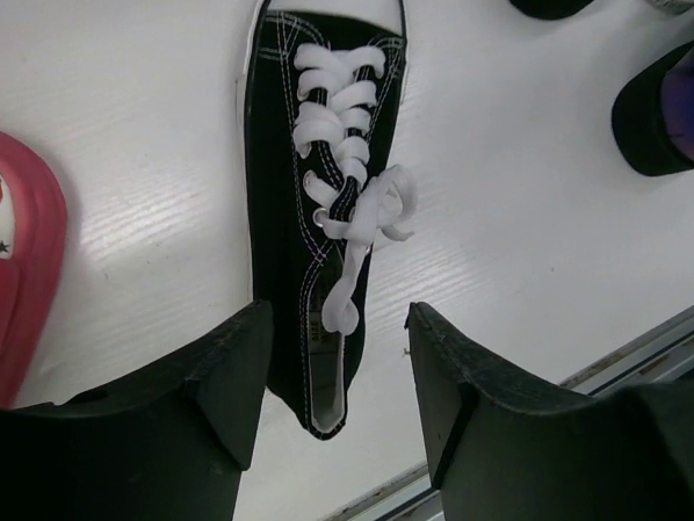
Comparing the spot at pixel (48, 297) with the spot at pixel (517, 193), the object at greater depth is the spot at pixel (517, 193).
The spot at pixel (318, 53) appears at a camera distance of 21.4 cm.
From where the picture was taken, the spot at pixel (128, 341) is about 25.2 cm away.
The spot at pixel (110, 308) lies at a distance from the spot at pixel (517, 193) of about 25.7 cm.
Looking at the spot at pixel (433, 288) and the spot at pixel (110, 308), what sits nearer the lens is the spot at pixel (110, 308).
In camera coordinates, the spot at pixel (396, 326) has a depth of 28.7 cm.
